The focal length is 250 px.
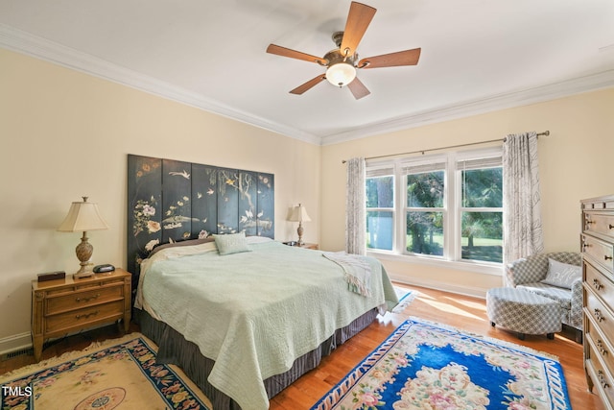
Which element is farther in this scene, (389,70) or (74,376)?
(389,70)

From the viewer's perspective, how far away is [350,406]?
1674 millimetres

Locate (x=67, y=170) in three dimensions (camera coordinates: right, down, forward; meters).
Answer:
(-2.39, -0.35, 2.53)

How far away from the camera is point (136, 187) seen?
9.61ft

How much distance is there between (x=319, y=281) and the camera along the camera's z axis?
2146 mm

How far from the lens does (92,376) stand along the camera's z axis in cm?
194

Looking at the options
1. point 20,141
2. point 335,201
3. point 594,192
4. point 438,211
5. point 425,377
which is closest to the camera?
point 425,377

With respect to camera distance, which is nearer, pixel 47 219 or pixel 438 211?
pixel 47 219

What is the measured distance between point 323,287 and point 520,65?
3.11 m

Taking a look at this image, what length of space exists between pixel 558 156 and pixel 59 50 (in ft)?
18.5

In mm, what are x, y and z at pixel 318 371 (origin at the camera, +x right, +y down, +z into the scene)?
(89, 1339, 2045)

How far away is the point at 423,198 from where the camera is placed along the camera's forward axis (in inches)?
171

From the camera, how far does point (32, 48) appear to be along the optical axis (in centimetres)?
234

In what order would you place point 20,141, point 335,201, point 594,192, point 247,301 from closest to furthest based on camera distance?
1. point 247,301
2. point 20,141
3. point 594,192
4. point 335,201

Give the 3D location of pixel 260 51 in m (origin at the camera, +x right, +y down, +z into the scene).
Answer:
(-0.45, -1.49, 2.47)

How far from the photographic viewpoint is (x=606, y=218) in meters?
1.41

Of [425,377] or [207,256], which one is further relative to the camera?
[207,256]

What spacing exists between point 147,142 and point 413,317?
12.6 ft

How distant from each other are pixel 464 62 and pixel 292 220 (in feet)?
10.6

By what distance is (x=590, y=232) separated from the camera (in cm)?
167

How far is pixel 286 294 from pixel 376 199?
3490 millimetres

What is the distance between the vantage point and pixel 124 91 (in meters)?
2.90

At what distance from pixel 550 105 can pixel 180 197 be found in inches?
192
